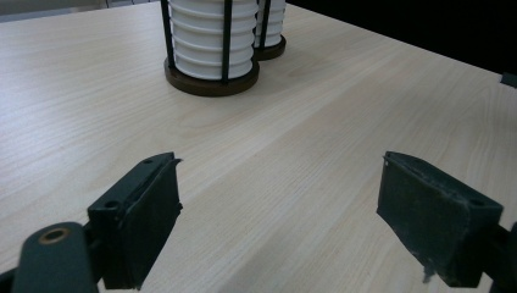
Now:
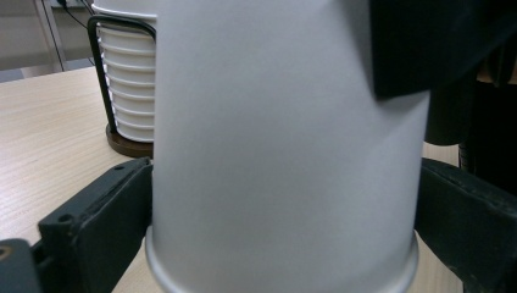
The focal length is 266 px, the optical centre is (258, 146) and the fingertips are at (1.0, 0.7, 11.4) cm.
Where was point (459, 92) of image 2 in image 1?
out of view
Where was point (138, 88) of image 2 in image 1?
[202, 20]
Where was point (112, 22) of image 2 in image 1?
out of view
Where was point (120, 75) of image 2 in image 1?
[184, 4]
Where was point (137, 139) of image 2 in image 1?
[197, 76]
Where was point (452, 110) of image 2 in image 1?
out of view
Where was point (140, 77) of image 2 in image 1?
[205, 7]
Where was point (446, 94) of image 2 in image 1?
out of view
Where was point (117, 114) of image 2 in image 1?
[177, 47]
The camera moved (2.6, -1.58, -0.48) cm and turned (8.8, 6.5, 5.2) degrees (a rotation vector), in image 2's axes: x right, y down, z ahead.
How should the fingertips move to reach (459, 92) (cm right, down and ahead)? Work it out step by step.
Match in image 1: out of view, so can't triangulate
Depth ≈ 12.7 cm
Right of the camera = (x − centre x) × depth ÷ focal length = (459 − 258) × 12.7 ÷ 266 = 9.6 cm
Down from the camera = (y − centre y) × depth ÷ focal length = (92 − 146) × 12.7 ÷ 266 = -2.6 cm
From the fingertips = (right, down, depth) − fingertips = (9.6, -2.6, 12.7) − (1.0, 0.7, 11.4) = (8.6, -3.3, 1.3) cm
Between the fingers? no
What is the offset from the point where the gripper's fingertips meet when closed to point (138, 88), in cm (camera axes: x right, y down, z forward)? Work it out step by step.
Match in image 1: (202, 20)
Lens distortion: small
Corrected for the turn = (202, 20) rotated by (-8.8, -6.5, -5.2) degrees = (165, 70)
Parallax in x = 165 − 138 = 27 px
Pixels from centre = 165 − 258 = -93 px
Depth = (focal length × move right − pixels from centre × move ahead) ÷ parallax = (266 × 2.6 − (-93) × (-0.48)) ÷ 27 = (691.6 − 44.64) ÷ 27 = 646.96 ÷ 27 = 24.0 cm
Right of the camera = (x − centre x) × depth ÷ focal length = (138 − 258) × 24.0 ÷ 266 = -10.8 cm
Down from the camera = (y − centre y) × depth ÷ focal length = (88 − 146) × 24.0 ÷ 266 = -5.2 cm
From the fingertips = (right, down, depth) − fingertips = (-10.8, -5.2, 24.0) − (1.0, 0.7, 11.4) = (-11.8, -5.9, 12.6) cm
Between the fingers? no
